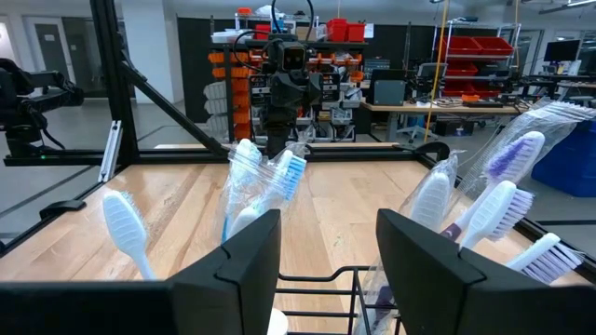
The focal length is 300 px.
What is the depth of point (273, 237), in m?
0.085
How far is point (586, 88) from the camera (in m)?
4.470
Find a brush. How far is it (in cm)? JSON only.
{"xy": [506, 205], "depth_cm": 14.2}
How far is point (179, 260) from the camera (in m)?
0.380
